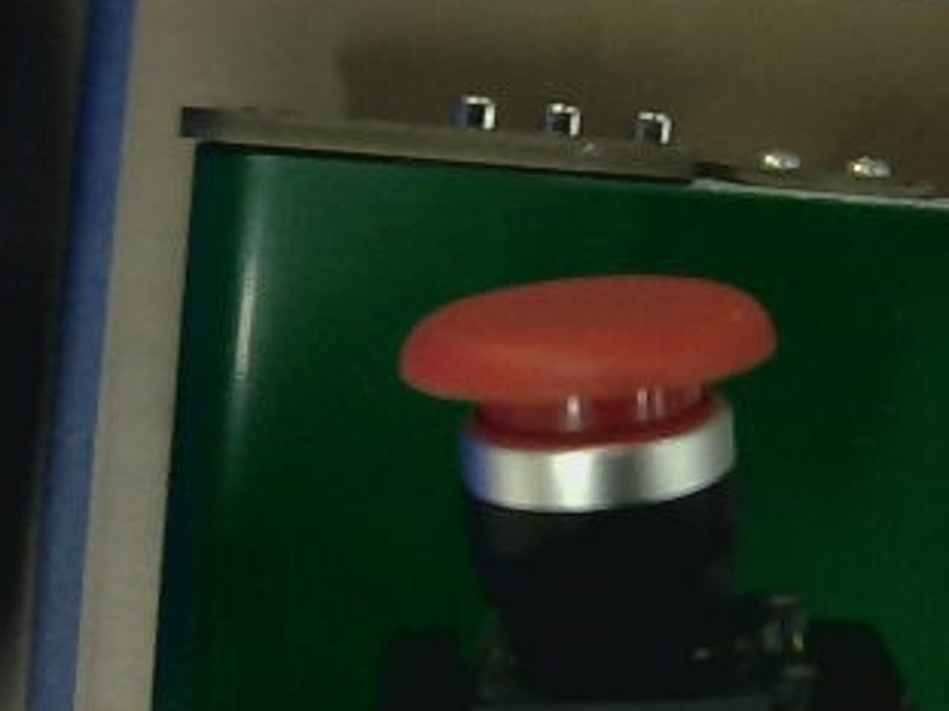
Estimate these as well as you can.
What does the red-capped button measure lengthwise, in mm? Answer: 41
Give me the depth of the red-capped button. (Unit: mm) Answer: 145
